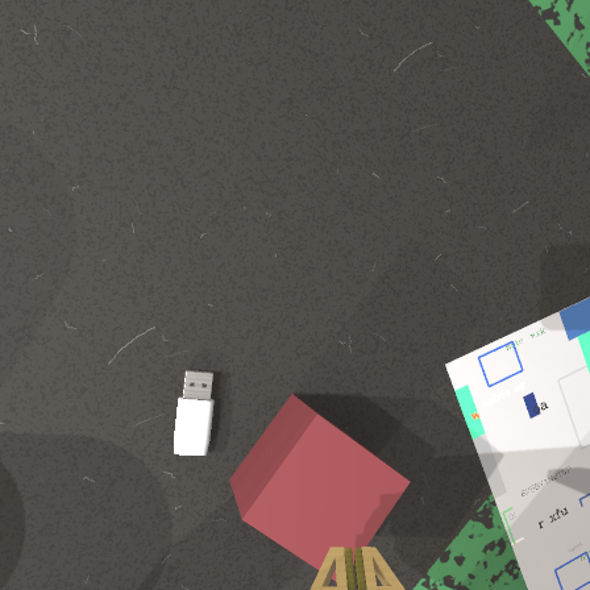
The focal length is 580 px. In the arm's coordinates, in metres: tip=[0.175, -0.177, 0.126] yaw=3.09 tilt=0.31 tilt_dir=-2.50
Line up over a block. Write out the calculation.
Block: at (314, 485)
Spot straight below the gripper: (314, 499)
Error right in the picture ≈ 0.001 m
Error up in the picture ≈ 0.006 m
Picture right, in the arm's axes = (cos(yaw), sin(yaw)) = (cos(3.09), sin(3.09)) = (-0.999, 0.052)
Picture up, in the arm's axes = (-sin(yaw), cos(yaw)) = (-0.052, -0.999)
Move = error right · picture right + error up · picture up = 0.001 · (-0.999, 0.052) + 0.006 · (-0.052, -0.999) = (-0.001, -0.006) m
Goal = tip + move = (0.175, -0.177) + (-0.001, -0.006) = (0.174, -0.183) m
Length of the move = √((-0.001)² + (-0.006)²) = 0.006 m
Already lined up (within 0.02 m)? 0.006 < 0.02, so yes
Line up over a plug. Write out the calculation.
Plug: at (194, 415)
Spot straight below the gripper: (314, 499)
Error right in the picture ≈ -0.043 m
Error up in the picture ≈ 0.028 m
Picture right, in the arm's axes = (cos(yaw), sin(yaw)) = (cos(3.09), sin(3.09)) = (-0.999, 0.052)
Picture up, in the arm's axes = (-sin(yaw), cos(yaw)) = (-0.052, -0.999)
Move = error right · picture right + error up · picture up = -0.043 · (-0.999, 0.052) + 0.028 · (-0.052, -0.999) = (0.042, -0.030) m
Goal = tip + move = (0.175, -0.177) + (0.042, -0.030) = (0.217, -0.207) m
Length of the move = √(0.042² + (-0.030)²) = 0.052 m
Already lined up (within 0.02 m)? 0.052 ≥ 0.02, so no
